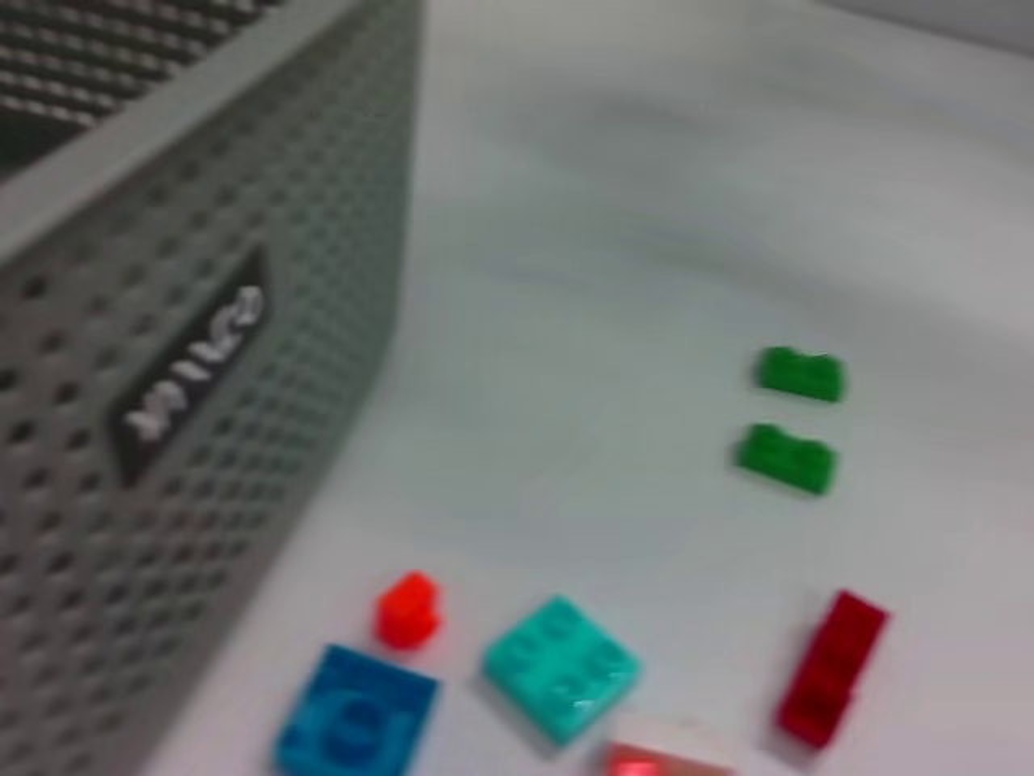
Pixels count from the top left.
### Would moving the blue block at (x=357, y=720) rightward in the camera view bring it horizontally closer to the teal block at (x=558, y=663)?
yes

### If the aim is to nudge the teal block at (x=558, y=663) so it ends up nearer the blue block at (x=357, y=720), should the gripper contact the teal block at (x=558, y=663) on its left or right side from the camera's perspective?
right

